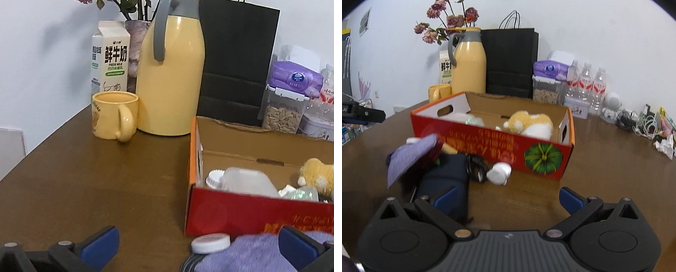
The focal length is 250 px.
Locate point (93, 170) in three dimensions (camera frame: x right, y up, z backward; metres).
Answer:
(-0.118, -0.052, -0.385)

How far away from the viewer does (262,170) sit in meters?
0.43

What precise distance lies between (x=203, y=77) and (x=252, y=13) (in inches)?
8.14

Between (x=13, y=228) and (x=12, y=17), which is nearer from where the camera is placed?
(x=13, y=228)

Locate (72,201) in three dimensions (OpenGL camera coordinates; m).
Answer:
(-0.129, -0.083, -0.311)

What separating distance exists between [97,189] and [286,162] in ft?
1.17

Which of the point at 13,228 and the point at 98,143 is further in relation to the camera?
the point at 98,143

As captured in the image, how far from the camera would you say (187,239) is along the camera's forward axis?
266mm

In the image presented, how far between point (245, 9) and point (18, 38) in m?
0.74

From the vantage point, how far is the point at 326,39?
0.62 metres

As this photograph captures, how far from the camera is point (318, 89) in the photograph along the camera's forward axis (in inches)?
21.29

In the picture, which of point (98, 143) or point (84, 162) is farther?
point (98, 143)

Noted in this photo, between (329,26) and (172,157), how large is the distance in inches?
24.82

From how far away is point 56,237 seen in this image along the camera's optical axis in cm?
24.8

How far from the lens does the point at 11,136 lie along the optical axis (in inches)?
34.50

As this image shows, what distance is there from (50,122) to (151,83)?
1.723 feet

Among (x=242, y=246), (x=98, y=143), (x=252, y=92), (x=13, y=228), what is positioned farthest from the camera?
(x=252, y=92)

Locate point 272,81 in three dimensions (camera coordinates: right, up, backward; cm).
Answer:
(26.1, 14.3, -58.1)

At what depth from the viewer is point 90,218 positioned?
28.5 cm

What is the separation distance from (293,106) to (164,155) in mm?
371

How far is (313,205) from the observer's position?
0.756 ft

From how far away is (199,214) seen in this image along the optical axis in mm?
251

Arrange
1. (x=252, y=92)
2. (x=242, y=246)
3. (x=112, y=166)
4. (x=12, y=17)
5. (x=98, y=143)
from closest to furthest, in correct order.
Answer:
(x=242, y=246) < (x=112, y=166) < (x=98, y=143) < (x=252, y=92) < (x=12, y=17)
